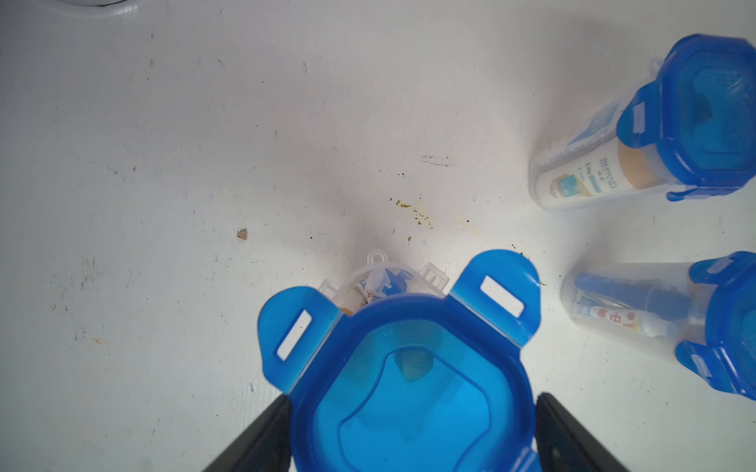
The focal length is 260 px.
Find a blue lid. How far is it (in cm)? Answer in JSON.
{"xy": [455, 417], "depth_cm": 9.0}
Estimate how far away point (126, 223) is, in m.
0.243
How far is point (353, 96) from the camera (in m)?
0.274
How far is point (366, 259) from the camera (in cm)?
27.3
